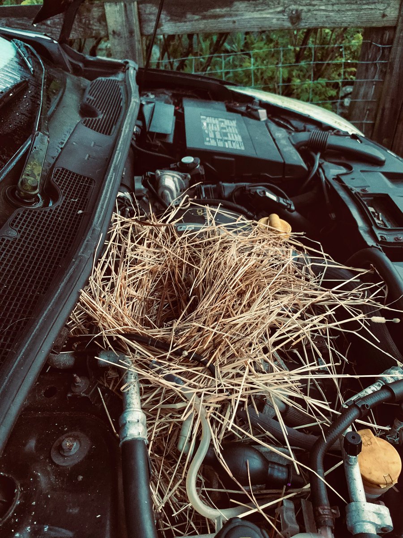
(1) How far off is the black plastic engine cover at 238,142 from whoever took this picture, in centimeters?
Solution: It's about 94.3 centimeters away.
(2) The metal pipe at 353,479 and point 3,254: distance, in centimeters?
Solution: It comes to 45.9 centimeters.
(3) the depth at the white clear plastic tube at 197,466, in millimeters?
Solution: It's about 542 millimeters away.
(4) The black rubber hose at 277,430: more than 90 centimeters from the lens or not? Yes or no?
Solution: No.
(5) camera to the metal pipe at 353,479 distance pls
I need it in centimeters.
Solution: 54.3 centimeters.
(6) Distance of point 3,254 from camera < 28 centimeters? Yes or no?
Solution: No.
